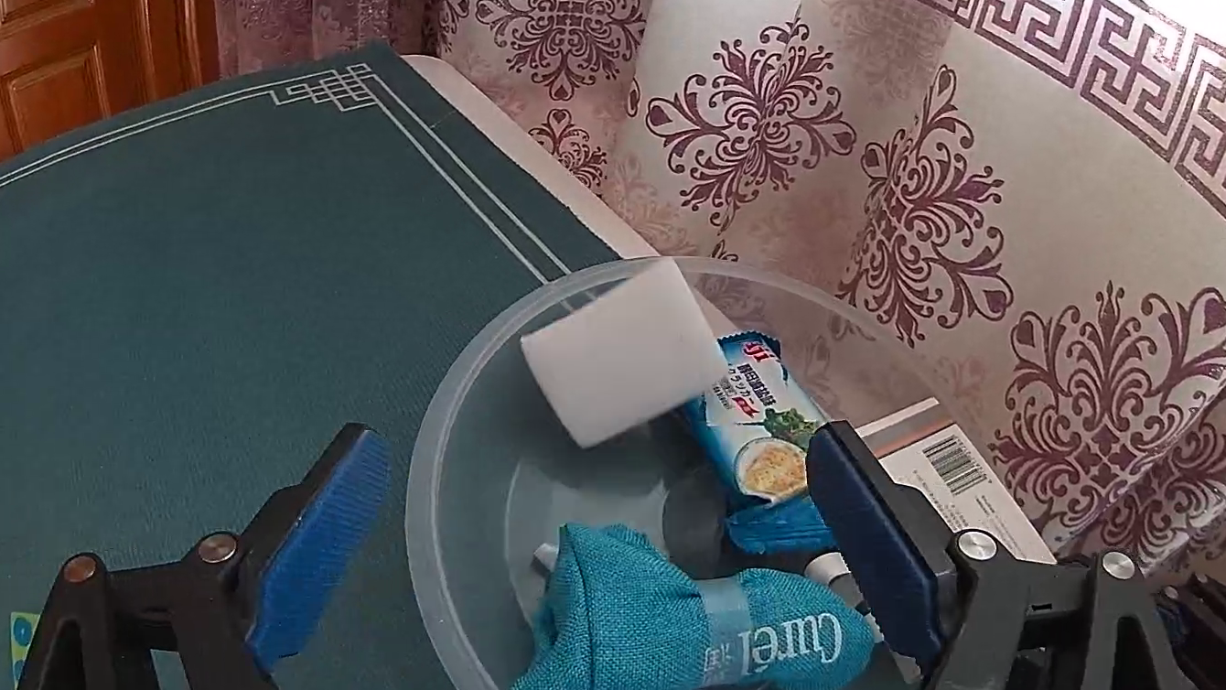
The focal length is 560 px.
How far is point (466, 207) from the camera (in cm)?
28.2
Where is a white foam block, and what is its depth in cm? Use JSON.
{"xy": [639, 351], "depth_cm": 17.5}
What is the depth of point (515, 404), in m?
0.191
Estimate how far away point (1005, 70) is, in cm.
16.1
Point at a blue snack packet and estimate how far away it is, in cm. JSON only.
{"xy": [757, 421], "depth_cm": 18.1}
